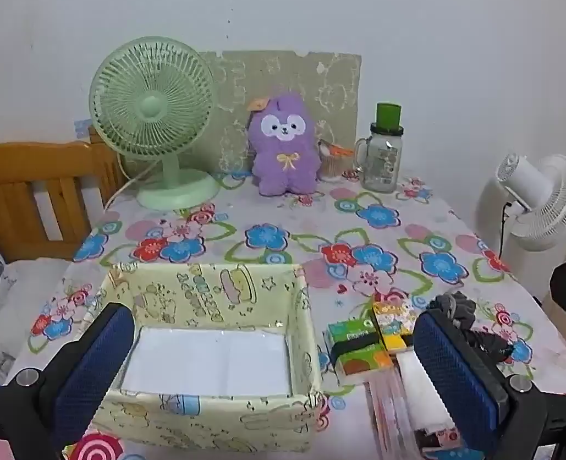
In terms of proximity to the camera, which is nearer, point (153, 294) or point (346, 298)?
point (153, 294)

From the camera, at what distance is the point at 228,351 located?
1.141 feet

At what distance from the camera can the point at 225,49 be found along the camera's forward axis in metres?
0.661

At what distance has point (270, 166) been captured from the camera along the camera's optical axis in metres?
0.677

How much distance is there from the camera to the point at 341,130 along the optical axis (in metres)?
0.791

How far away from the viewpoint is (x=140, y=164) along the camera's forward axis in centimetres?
76.7

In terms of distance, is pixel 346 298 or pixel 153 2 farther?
pixel 153 2

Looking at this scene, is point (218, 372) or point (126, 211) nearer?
point (218, 372)

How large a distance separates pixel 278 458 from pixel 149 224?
1.525 feet

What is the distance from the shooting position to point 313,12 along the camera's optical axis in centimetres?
63.6

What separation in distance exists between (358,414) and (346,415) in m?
0.012

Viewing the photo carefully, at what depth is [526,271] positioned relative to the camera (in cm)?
116.9

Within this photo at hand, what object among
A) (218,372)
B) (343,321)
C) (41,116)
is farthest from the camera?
(41,116)

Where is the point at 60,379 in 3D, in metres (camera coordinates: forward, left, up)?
(0.062, 0.052, -0.037)

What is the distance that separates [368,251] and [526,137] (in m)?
0.779

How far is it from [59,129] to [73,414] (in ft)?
2.820

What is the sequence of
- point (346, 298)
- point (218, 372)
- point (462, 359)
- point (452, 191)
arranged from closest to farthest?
1. point (462, 359)
2. point (218, 372)
3. point (346, 298)
4. point (452, 191)

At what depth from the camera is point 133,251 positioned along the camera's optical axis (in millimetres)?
518

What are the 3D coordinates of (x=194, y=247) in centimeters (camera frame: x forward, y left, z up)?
(53.2, 14.2, -3.0)

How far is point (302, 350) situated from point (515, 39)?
99.6cm

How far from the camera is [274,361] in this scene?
339 mm

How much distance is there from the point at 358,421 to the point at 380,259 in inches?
10.99

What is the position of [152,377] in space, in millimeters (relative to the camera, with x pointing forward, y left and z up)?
(312, 134, -156)
